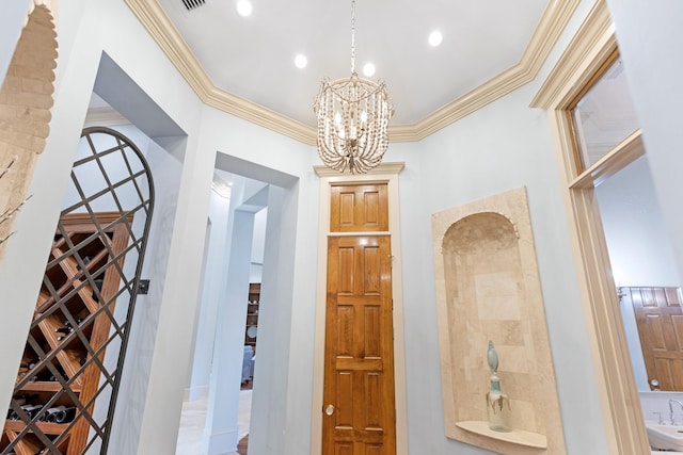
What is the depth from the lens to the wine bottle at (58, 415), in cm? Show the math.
Edges: (45, 414), (74, 414)
Real size parallel to the image plane ~ 23.3 cm
Size in the image = 74 - 45 = 29 px
Focal length ~ 330 px
Distance from the camera = focal length * real size / size in the image = 330 * 23.3 / 29 = 265.1 cm
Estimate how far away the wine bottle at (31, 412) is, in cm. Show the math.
Edges: (21, 407), (42, 407)
Real size parallel to the image plane ~ 16.3 cm
Size in the image = 42 - 21 = 21 px
Distance from the camera = focal length * real size / size in the image = 330 * 16.3 / 21 = 256.1 cm
